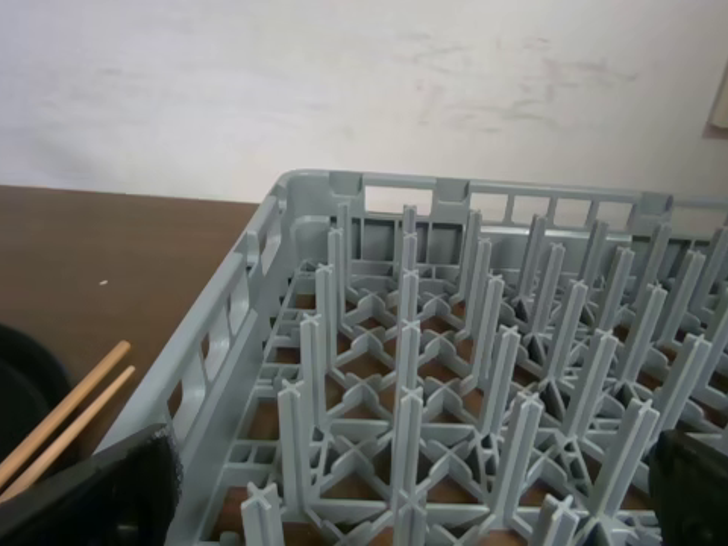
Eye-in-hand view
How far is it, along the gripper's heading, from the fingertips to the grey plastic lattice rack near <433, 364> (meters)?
0.231m
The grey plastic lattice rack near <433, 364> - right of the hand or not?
yes
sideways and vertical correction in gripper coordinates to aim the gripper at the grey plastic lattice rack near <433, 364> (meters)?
right: 0.013m, then down: 0.142m
